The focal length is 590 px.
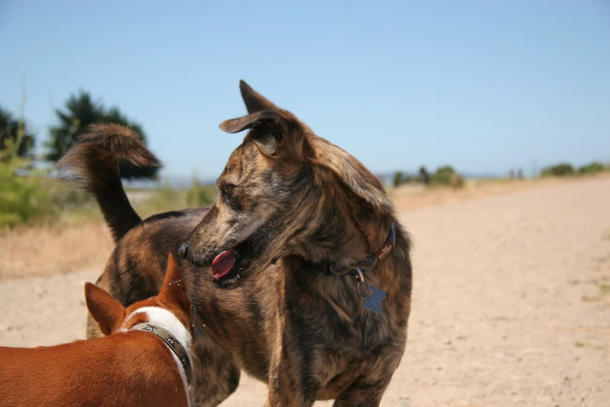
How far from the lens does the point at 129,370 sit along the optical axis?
276 centimetres

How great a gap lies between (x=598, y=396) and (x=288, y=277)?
2.82 metres

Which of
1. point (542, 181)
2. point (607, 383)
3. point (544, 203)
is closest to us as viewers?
point (607, 383)

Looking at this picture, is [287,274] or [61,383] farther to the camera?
[287,274]

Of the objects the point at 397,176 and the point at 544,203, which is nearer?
the point at 544,203

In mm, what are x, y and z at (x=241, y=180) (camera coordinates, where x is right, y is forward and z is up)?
(-339, 3133, 122)

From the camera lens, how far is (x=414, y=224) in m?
15.4

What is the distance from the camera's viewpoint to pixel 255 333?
3521 millimetres

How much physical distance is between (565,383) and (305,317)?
2.80 metres

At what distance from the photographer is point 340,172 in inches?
120

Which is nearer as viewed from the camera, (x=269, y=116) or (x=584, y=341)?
(x=269, y=116)

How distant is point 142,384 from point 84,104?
3336 centimetres

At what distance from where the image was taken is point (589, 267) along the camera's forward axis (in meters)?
9.46

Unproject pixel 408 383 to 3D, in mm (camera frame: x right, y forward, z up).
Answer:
(881, 5027, -1534)

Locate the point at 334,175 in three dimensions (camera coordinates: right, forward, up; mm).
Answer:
(153, 3064, 143)

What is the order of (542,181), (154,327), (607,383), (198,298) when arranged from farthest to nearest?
(542,181)
(607,383)
(198,298)
(154,327)

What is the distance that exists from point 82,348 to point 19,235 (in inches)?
344

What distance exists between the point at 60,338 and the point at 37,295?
201 centimetres

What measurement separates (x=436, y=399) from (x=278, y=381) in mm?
2023

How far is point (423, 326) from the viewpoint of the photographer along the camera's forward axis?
267 inches

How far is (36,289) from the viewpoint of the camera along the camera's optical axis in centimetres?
796

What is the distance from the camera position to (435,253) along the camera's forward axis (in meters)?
11.5

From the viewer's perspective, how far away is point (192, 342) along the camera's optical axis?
3.45 meters
